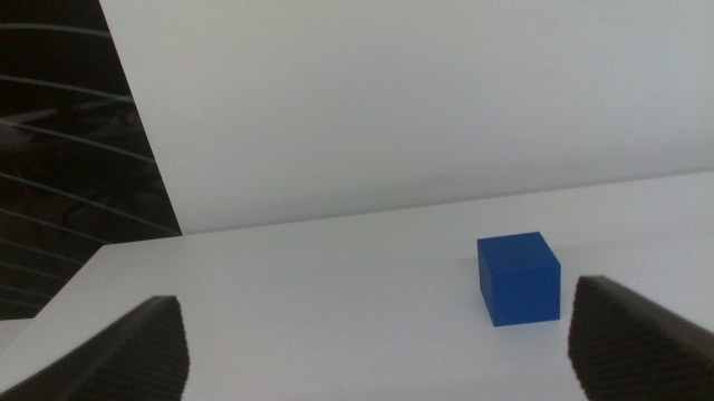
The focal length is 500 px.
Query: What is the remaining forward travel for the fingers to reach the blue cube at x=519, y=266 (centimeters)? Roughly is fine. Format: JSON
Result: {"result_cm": 23}
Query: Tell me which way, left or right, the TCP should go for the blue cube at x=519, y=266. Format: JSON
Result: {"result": "right"}
